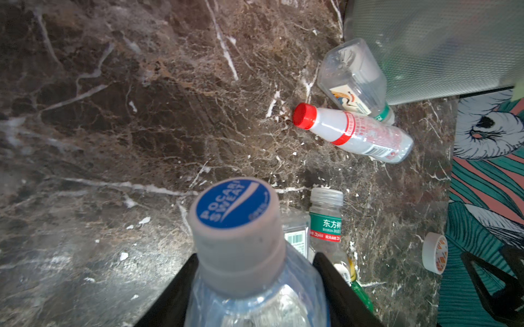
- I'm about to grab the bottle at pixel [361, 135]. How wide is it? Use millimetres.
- 49 millimetres.
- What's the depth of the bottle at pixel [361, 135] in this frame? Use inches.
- 9.8 inches.
